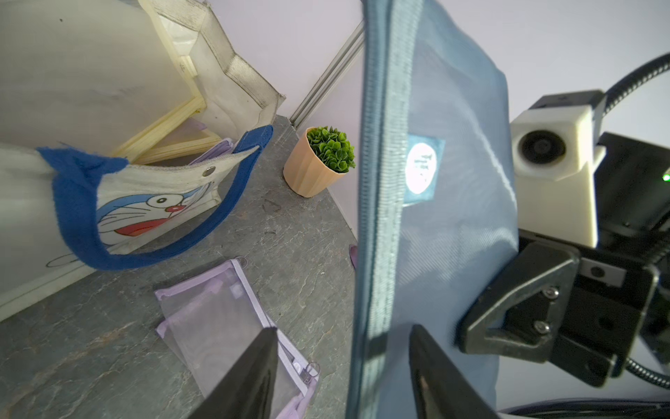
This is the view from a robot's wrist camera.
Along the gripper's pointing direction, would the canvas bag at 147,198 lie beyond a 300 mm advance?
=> No.
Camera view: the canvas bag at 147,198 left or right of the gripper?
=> Left.
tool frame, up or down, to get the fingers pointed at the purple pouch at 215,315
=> Down.
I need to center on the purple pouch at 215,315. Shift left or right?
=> Left.
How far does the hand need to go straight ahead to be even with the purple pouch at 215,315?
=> Roughly 0.165 m.
